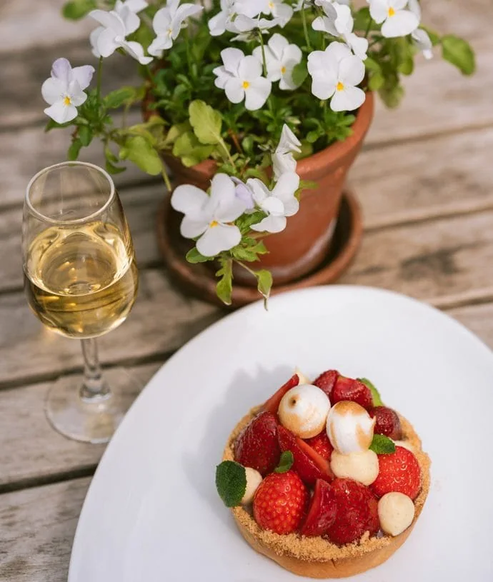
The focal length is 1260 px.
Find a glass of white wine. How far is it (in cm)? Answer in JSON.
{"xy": [80, 288], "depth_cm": 66.1}
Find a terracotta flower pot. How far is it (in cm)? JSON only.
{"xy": [311, 208], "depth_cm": 73.8}
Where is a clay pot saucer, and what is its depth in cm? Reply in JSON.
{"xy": [247, 293], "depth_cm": 77.1}
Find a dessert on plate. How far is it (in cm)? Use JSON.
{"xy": [325, 477], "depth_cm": 65.1}
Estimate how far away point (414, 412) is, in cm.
71.7
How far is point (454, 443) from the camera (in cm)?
70.1
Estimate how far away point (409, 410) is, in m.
0.718
